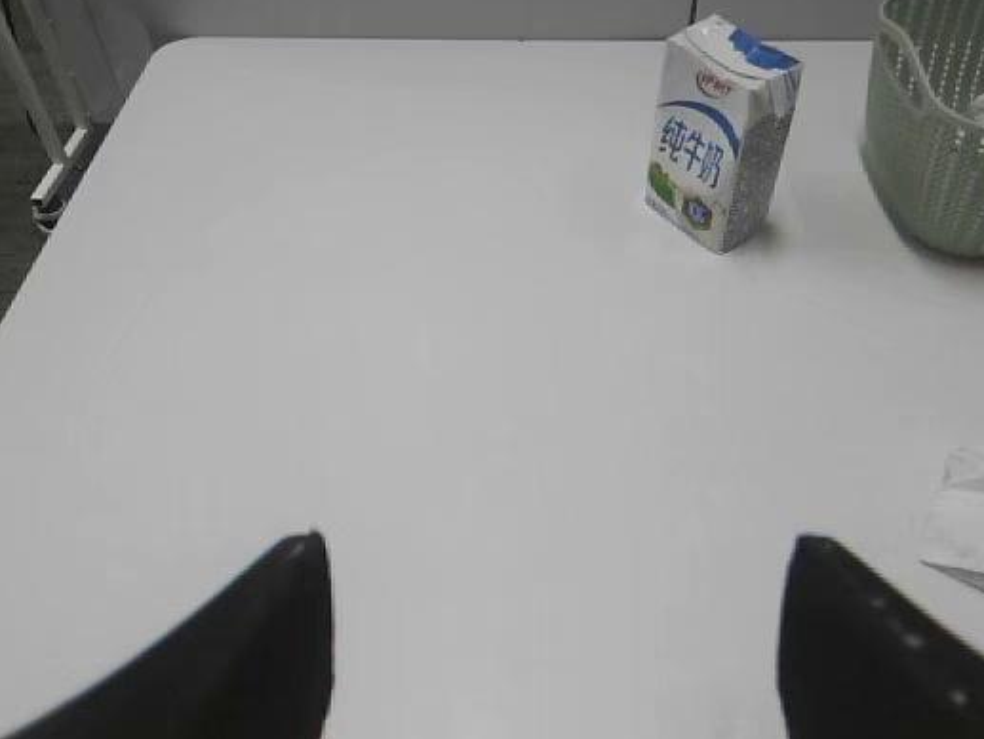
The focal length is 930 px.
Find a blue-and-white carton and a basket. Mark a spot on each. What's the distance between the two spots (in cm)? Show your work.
Blue-and-white carton: pixel (729, 88), depth ≈ 46.1 cm
Basket: pixel (971, 189), depth ≈ 47.1 cm
Difference across the image ≈ 13.2 cm
Depth difference = 47.1 − 46.1 = 1.0 cm
Straight-line distance = √(difference across the image² + depth difference²) = √(13.2² + 1.0²) = 13.2 cm
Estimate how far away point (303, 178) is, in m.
0.570
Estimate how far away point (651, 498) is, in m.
0.414
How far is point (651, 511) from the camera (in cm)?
40.9
